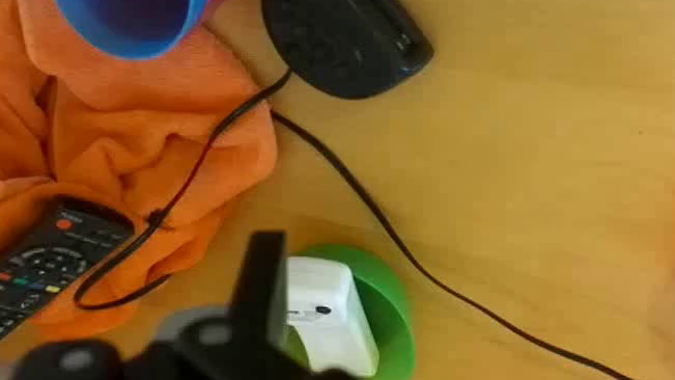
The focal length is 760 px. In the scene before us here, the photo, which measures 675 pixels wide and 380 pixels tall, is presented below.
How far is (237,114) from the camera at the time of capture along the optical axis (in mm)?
462

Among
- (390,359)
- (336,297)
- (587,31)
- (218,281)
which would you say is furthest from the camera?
(218,281)

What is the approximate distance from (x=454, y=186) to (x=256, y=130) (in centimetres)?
12.6

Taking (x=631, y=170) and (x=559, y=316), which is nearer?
(x=631, y=170)

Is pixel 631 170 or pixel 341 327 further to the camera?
pixel 341 327

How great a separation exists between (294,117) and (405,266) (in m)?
0.123

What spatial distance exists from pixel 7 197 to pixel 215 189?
0.394ft

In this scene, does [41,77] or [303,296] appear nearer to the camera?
[303,296]

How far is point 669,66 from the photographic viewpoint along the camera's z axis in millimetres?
400

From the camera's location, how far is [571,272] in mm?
473

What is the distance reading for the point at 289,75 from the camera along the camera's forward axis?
0.458 meters

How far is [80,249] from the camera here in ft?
1.482

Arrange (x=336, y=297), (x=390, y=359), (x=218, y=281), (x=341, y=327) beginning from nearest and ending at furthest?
(x=336, y=297) < (x=341, y=327) < (x=390, y=359) < (x=218, y=281)

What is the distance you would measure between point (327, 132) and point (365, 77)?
6.9 centimetres

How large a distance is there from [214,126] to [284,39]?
0.077 meters

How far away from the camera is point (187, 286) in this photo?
56.7cm

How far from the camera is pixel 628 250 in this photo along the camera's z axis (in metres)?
0.456

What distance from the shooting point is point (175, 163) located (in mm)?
463

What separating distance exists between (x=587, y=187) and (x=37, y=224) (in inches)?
12.47

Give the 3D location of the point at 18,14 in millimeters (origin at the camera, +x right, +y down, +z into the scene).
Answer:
(-186, -102, 444)

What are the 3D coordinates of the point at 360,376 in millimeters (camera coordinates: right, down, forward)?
(16, 129, 529)

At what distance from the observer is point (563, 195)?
451 mm

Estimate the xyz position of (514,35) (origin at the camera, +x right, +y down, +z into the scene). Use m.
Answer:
(0.097, -0.085, 0.415)
